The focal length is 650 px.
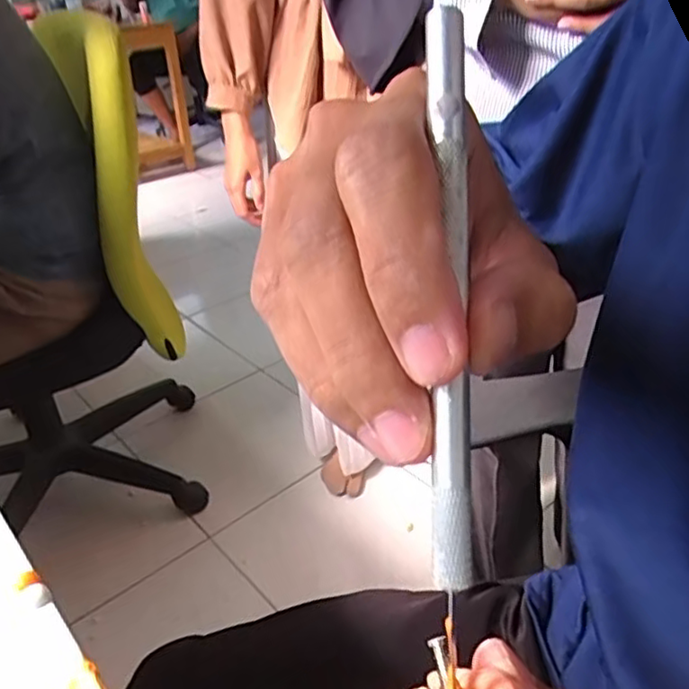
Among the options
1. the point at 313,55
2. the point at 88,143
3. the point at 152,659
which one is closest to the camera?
the point at 152,659

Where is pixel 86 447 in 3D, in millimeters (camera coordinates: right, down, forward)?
(-537, 215, 1353)

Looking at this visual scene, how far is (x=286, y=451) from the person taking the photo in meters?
1.41

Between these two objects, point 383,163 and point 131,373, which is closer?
point 383,163

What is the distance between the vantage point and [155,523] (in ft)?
4.13

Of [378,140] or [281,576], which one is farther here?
[281,576]

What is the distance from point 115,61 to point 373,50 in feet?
1.36

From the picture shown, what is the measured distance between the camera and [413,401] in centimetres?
12.7

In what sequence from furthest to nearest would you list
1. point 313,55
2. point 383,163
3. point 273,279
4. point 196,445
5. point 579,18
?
point 196,445
point 313,55
point 579,18
point 273,279
point 383,163

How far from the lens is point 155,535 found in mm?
1231

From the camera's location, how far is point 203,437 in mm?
1440

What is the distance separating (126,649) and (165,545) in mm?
201

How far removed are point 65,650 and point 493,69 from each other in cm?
51.6

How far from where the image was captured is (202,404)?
1554 millimetres

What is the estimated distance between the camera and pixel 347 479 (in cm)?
130.1

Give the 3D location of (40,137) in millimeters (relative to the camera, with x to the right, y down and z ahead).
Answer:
(-402, -274, 855)

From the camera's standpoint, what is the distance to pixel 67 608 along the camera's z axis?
106.5 centimetres

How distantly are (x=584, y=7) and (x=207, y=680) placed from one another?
0.59 metres

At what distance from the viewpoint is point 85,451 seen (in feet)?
4.43

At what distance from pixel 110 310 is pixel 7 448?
44.9 centimetres

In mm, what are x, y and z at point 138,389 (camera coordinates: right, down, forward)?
(-464, 103, 1463)

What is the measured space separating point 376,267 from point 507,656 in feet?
0.30

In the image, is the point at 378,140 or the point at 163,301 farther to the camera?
the point at 163,301
